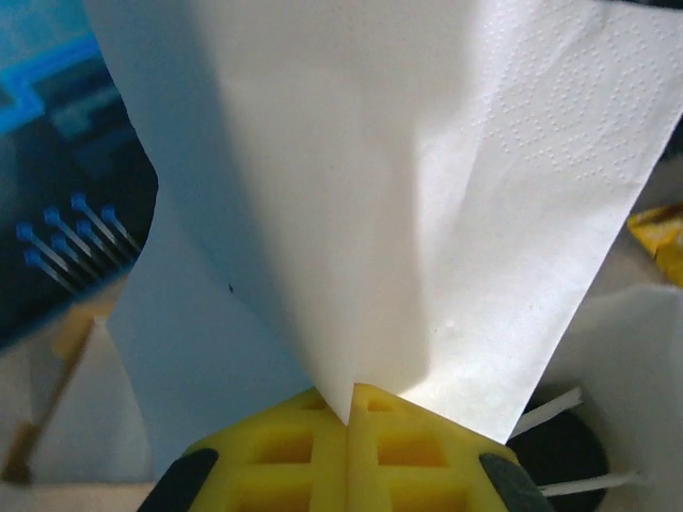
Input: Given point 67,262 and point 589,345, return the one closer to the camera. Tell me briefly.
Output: Between point 67,262 and point 589,345, the one that comes first in depth is point 589,345.
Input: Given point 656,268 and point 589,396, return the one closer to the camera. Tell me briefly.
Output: Between point 656,268 and point 589,396, the one that comes first in depth is point 589,396.
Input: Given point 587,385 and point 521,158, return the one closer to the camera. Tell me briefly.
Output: Between point 587,385 and point 521,158, the one that comes first in depth is point 521,158.
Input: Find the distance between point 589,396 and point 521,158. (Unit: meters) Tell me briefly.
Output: Going straight from point 589,396 to point 521,158 covers 0.324 metres.
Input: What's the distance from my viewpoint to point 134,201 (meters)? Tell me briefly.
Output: Point 134,201 lies at roughly 0.603 metres from the camera.
